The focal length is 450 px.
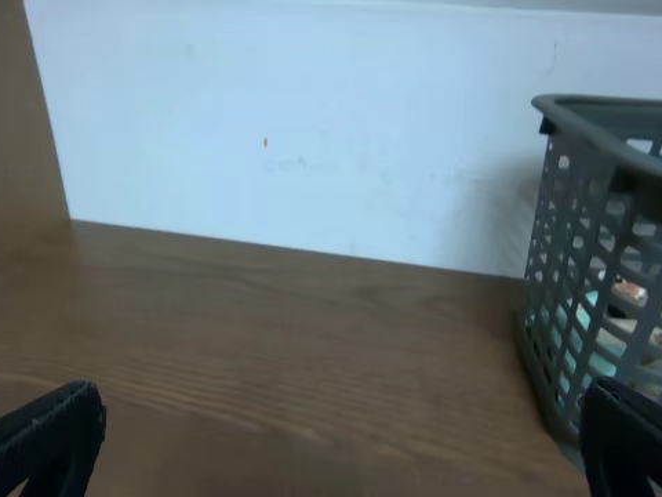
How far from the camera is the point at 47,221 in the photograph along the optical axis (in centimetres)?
70.7

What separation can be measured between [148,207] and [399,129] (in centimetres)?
41.9

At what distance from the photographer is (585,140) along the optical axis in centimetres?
32.2

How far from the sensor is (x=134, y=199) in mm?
721

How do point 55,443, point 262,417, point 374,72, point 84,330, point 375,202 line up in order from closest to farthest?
point 55,443 → point 262,417 → point 84,330 → point 374,72 → point 375,202

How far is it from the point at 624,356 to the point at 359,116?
16.56 inches

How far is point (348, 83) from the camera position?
59.2cm

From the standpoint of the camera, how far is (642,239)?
282 millimetres

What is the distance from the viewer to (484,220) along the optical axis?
649 mm

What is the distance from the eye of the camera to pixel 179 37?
597mm

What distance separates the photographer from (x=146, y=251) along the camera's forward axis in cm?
67.5

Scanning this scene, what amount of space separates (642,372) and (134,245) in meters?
0.651

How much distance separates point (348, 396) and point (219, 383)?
130mm

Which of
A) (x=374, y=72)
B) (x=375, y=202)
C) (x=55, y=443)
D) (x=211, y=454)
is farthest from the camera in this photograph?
(x=375, y=202)

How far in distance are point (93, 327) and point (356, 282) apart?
1.121ft

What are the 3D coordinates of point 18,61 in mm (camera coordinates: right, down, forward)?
(-440, -264, 609)

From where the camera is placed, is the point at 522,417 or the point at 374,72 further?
the point at 374,72

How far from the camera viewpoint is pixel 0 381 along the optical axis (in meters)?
0.431

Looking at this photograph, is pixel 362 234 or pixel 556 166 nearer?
pixel 556 166

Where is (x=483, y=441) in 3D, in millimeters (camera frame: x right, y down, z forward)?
(139, 176, 414)

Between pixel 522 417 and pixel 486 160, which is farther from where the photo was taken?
pixel 486 160

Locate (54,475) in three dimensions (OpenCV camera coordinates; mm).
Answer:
(-53, 43, 83)

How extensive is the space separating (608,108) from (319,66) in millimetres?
338
